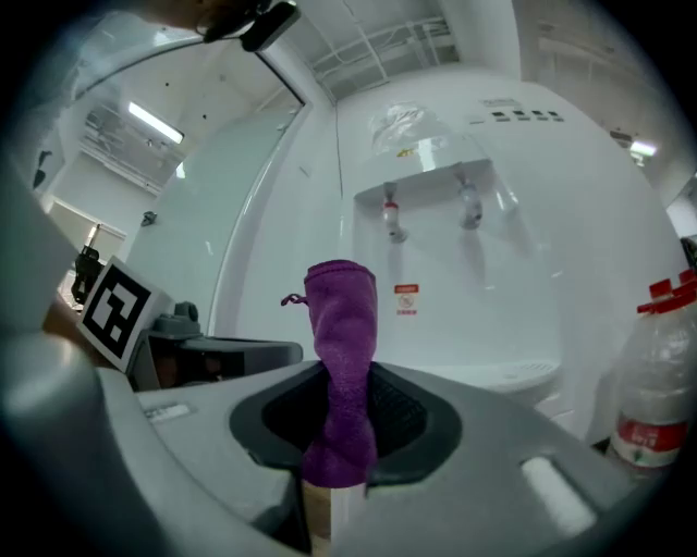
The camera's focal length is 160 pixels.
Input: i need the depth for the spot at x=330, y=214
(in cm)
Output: I'd estimate 73.3 cm.
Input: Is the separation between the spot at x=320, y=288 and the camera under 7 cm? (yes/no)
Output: no
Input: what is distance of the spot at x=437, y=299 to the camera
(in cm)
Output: Looks like 19.8 cm.
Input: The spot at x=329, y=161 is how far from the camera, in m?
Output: About 0.915 m.
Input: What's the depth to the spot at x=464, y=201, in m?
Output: It's roughly 0.175 m from the lens.
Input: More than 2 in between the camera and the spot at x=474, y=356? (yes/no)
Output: yes
